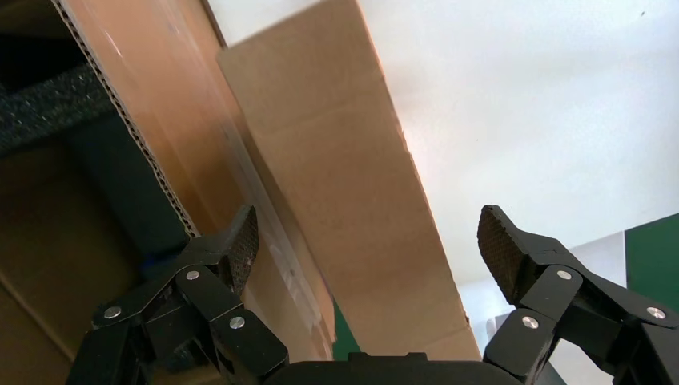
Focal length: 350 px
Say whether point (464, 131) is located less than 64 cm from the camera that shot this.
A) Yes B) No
A) Yes

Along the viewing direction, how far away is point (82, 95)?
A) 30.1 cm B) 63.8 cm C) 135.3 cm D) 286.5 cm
A) 30.1 cm

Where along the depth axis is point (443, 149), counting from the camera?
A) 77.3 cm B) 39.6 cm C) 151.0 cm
B) 39.6 cm

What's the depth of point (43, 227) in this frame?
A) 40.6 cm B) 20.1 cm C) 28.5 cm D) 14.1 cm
A) 40.6 cm

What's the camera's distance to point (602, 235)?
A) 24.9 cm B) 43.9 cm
B) 43.9 cm

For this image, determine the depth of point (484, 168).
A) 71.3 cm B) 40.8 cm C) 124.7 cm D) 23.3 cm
B) 40.8 cm

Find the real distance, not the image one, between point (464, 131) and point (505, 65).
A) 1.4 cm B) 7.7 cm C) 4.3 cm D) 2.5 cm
B) 7.7 cm

